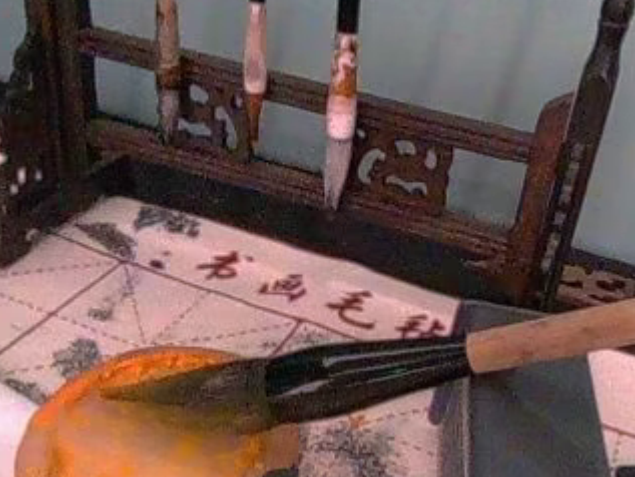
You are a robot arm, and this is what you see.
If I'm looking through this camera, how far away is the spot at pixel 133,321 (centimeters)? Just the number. 37.3
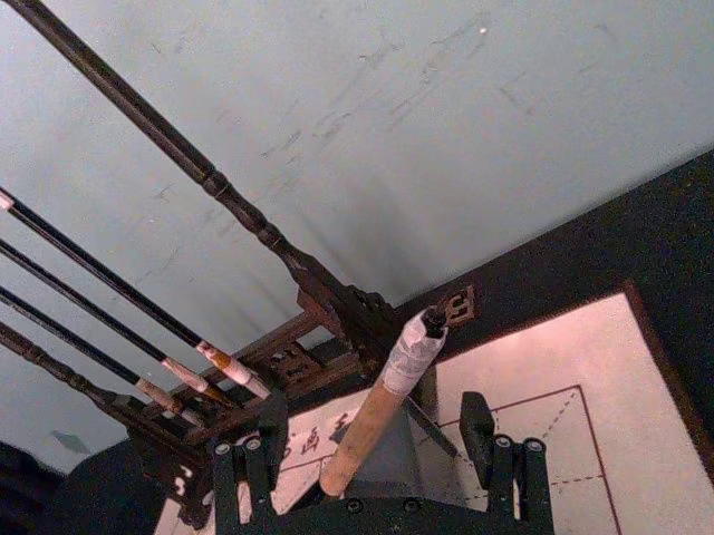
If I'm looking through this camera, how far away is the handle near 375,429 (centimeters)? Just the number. 18.1
